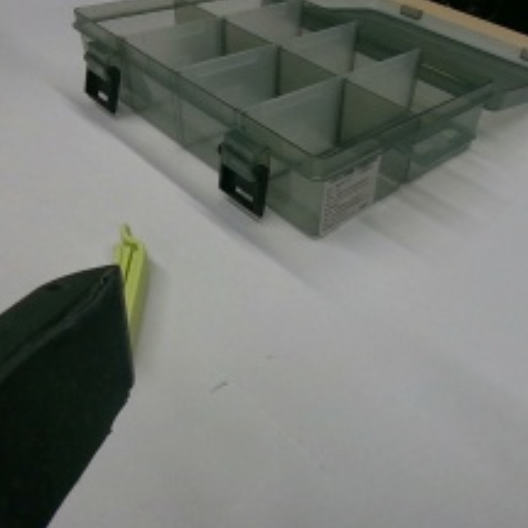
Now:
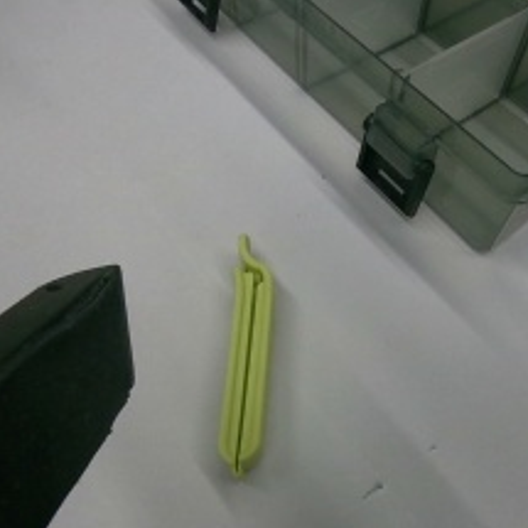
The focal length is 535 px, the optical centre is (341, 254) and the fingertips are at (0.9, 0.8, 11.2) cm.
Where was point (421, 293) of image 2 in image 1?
[266, 265]
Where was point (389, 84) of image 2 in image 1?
[233, 119]
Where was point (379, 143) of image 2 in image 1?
[230, 162]
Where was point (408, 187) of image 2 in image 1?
[254, 192]
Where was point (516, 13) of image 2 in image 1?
[326, 80]
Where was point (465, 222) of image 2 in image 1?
[302, 219]
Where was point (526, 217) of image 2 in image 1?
[347, 213]
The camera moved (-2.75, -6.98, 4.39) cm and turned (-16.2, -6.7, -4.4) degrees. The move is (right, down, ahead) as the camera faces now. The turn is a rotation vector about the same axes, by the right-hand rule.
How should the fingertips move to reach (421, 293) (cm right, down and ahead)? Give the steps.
Same point in image 1: (266, 265)
Lens distortion: small
Corrected for the turn = (266, 265) rotated by (16.2, 6.7, 4.4) degrees = (333, 107)
Parallax in y = 107 - 293 = -186 px
Pixels from centre = 107 - 254 = -147 px
Depth = (focal length * move down - pixels from centre * move ahead) / parallax = (535 * (-6.98) - (-147) * 4.39) / (-186) = (-3734.3 - (-645.33)) / (-186) = -3088.97 / (-186) = 16.6 cm
Right of the camera = (x - centre x) * depth / focal length = (421 - 341) * 16.6 / 535 = 2.5 cm
Down from the camera = (y - centre y) * depth / focal length = (293 - 254) * 16.6 / 535 = 1.2 cm
From the fingertips = (right, down, depth) - fingertips = (2.5, 1.2, 16.6) - (0.9, 0.8, 11.2) = (1.6, 0.4, 5.4) cm
Would closing now pinch that exact spot? no
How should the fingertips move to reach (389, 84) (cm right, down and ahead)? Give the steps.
Same point in image 1: (233, 119)
Lens distortion: small
Corrected for the turn = (233, 119) rotated by (16.2, 6.7, 4.4) degrees = (306, -62)
Parallax in y = -62 - 84 = -146 px
Pixels from centre = -62 - 254 = -316 px
Depth = (focal length * move down - pixels from centre * move ahead) / parallax = (535 * (-6.98) - (-316) * 4.39) / (-146) = (-3734.3 - (-1387.24)) / (-146) = -2347.06 / (-146) = 16.1 cm
Right of the camera = (x - centre x) * depth / focal length = (389 - 341) * 16.1 / 535 = 1.4 cm
Down from the camera = (y - centre y) * depth / focal length = (84 - 254) * 16.1 / 535 = -5.1 cm
From the fingertips = (right, down, depth) - fingertips = (1.4, -5.1, 16.1) - (0.9, 0.8, 11.2) = (0.5, -5.9, 4.9) cm
Would closing now pinch that exact spot? no
